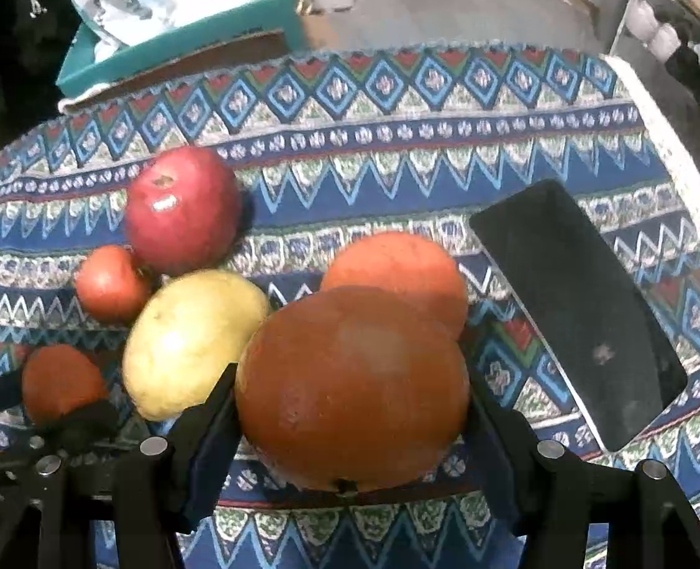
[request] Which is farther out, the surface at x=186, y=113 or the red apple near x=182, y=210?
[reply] surface at x=186, y=113
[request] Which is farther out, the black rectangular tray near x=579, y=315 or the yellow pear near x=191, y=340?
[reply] black rectangular tray
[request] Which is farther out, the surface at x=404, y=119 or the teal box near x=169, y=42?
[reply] teal box near x=169, y=42
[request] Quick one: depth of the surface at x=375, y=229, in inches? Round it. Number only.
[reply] 9
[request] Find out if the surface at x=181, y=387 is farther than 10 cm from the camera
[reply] yes
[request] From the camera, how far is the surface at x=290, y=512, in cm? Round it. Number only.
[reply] 16
